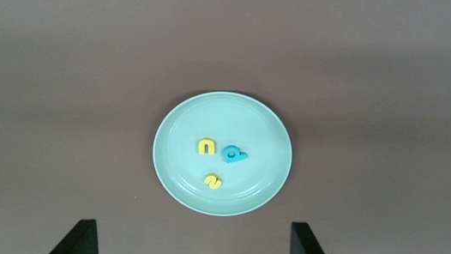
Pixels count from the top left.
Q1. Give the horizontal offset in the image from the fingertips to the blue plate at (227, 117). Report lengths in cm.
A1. About 2.6cm to the right.

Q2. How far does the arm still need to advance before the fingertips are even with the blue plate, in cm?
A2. Roughly 31.3cm ahead of the tips.

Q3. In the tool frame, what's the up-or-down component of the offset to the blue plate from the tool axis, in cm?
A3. 1.0cm up relative to the gripper axis.

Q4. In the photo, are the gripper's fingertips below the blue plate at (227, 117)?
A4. Yes.

